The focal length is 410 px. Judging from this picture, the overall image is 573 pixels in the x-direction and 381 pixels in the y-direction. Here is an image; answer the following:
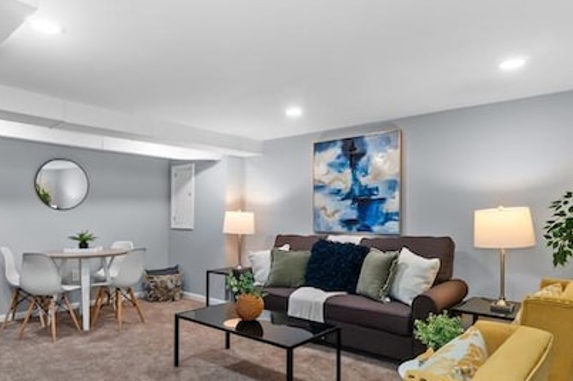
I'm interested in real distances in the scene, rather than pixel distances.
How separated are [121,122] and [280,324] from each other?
8.22ft

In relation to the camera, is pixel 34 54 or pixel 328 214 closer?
pixel 34 54

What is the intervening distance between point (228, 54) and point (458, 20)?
133 cm

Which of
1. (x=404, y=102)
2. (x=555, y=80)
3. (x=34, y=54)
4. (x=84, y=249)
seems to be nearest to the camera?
(x=34, y=54)

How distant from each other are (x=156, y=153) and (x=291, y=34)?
3.67 meters

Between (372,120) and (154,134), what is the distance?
2.28 meters

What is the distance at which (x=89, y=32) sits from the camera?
2.29 m

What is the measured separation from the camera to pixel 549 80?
3111mm

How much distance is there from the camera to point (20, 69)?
2820mm

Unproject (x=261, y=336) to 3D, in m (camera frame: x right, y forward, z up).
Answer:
(-0.17, 2.66, -0.98)

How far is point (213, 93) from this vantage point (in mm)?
3419

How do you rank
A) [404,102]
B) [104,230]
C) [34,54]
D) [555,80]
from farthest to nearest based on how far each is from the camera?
[104,230] → [404,102] → [555,80] → [34,54]

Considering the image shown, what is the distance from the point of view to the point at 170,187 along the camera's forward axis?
246 inches

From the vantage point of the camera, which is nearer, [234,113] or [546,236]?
[546,236]

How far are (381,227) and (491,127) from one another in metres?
1.35

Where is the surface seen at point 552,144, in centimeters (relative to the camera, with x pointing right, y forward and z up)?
(213, 335, 35)

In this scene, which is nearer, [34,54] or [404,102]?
[34,54]

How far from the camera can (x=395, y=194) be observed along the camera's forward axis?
4127mm

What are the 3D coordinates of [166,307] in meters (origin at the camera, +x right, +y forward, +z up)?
(-1.57, 5.18, -1.53)

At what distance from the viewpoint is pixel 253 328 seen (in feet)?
9.26

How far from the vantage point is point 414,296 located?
130 inches

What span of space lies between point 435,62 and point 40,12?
2.32 meters

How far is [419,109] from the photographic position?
12.8ft
